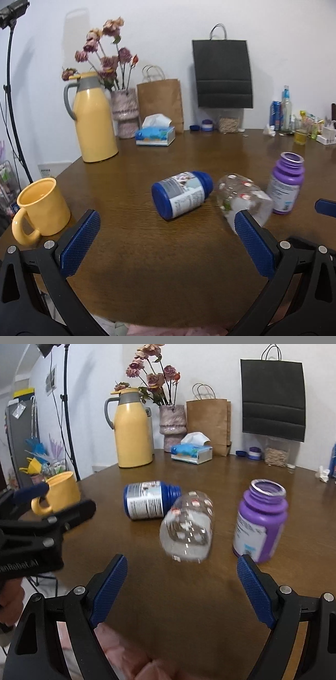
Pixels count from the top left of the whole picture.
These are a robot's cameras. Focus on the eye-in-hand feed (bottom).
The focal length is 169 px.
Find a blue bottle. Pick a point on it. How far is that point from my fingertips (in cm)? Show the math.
Where the fingertips would meet: pixel (183, 556), depth ≈ 12.9 cm
Blue bottle: pixel (149, 500), depth ≈ 26.5 cm
Ahead = object depth − fingertip depth = 26.5 − 12.9 = 13.6 cm
Right of the fingertips ≈ -5.3 cm
Down from the fingertips ≈ -5.3 cm
Distance = √(ahead² + right² + down²) = √(13.6² + (-5.3)² + (-5.3)²) = 15.5 cm
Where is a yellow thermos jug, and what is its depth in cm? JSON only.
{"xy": [133, 434], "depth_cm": 53.6}
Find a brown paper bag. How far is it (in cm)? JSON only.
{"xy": [207, 426], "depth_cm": 67.6}
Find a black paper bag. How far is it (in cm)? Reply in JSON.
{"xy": [272, 401], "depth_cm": 44.7}
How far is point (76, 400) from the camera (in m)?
1.042
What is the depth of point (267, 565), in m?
0.196
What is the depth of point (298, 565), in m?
0.185
